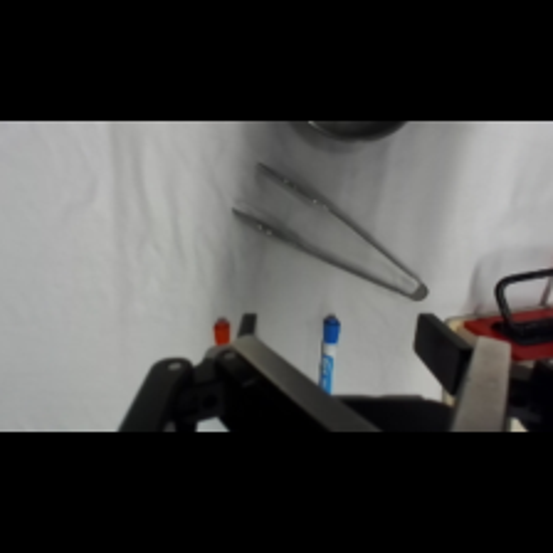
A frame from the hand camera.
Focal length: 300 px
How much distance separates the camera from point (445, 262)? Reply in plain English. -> The distance from the camera to point (445, 262) is 0.346 meters.
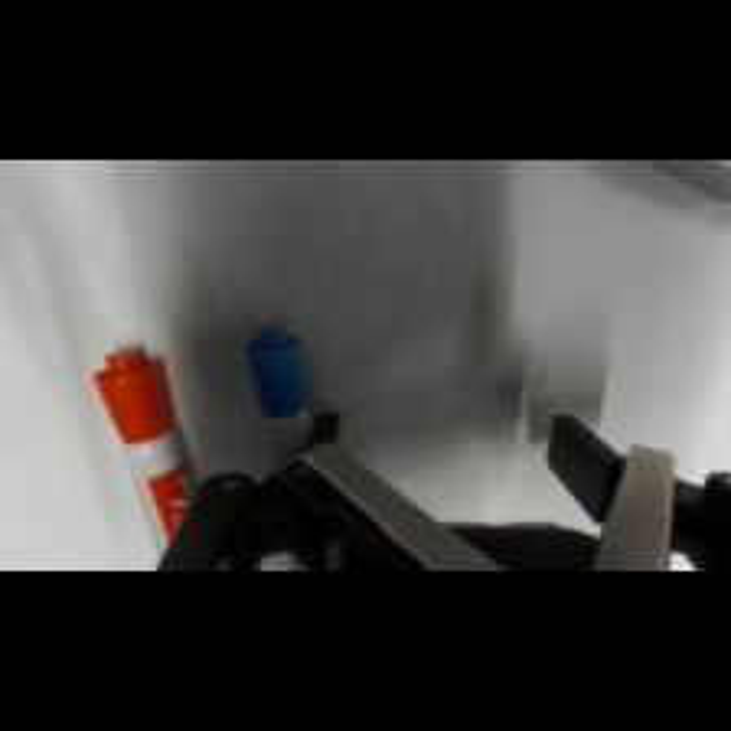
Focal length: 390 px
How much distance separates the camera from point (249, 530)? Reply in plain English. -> The distance from the camera to point (249, 530) is 0.099 meters.
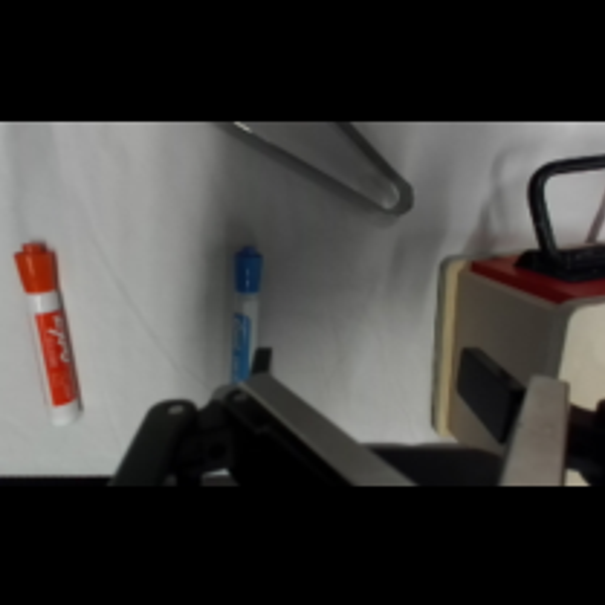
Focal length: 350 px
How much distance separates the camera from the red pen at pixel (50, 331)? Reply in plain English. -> The distance from the camera to the red pen at pixel (50, 331) is 0.224 meters.
